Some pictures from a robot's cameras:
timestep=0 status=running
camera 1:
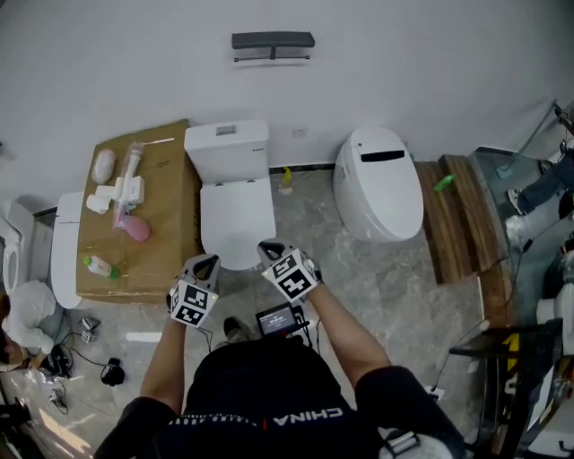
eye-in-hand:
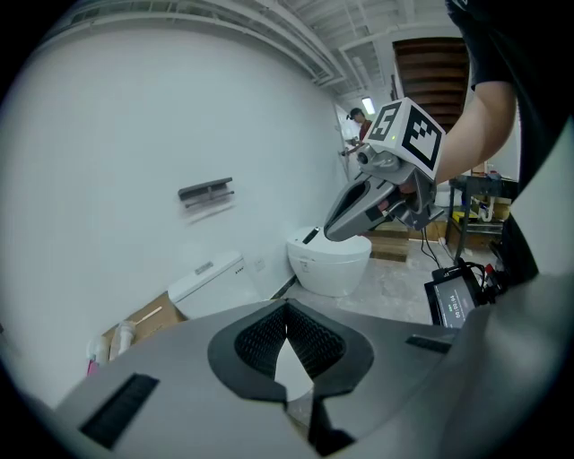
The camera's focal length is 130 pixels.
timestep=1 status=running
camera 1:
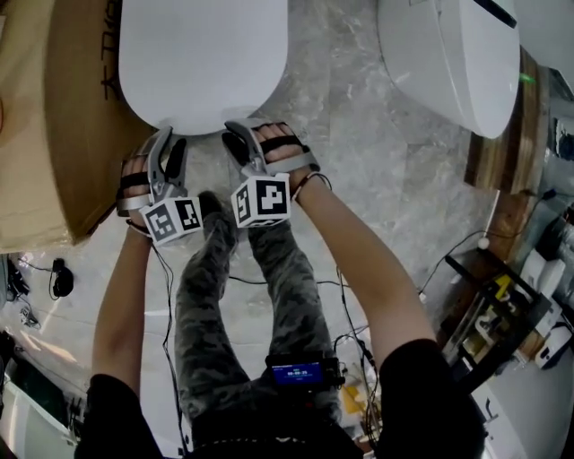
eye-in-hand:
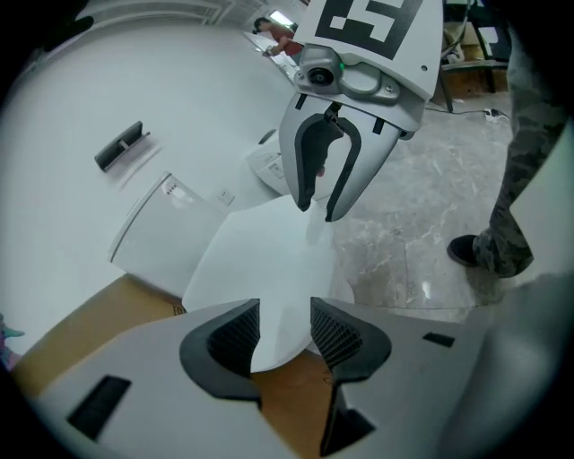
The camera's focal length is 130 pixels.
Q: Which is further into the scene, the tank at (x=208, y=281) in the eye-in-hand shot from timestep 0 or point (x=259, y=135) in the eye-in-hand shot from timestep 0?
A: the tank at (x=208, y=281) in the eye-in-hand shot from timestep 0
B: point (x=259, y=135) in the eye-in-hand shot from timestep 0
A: B
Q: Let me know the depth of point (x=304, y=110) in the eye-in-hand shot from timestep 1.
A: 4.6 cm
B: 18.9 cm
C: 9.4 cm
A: C
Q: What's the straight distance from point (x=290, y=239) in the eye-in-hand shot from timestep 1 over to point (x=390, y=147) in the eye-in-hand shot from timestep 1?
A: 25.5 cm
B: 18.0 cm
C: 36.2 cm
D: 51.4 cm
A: B
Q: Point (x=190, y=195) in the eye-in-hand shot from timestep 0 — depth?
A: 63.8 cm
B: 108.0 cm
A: A
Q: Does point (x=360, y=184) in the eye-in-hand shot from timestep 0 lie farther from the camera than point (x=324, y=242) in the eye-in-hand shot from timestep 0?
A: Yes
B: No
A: B
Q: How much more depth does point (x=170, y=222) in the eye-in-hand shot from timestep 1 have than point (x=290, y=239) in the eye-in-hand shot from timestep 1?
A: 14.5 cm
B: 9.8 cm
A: A
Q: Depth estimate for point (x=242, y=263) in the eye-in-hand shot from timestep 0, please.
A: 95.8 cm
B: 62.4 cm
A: B
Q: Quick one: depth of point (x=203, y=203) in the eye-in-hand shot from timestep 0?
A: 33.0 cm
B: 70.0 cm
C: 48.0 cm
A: B
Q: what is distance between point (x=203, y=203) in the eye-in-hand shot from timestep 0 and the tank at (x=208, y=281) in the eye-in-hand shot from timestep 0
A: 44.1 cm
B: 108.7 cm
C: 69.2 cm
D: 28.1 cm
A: A
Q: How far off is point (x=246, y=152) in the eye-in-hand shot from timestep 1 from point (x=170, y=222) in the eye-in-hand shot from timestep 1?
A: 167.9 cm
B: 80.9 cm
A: B
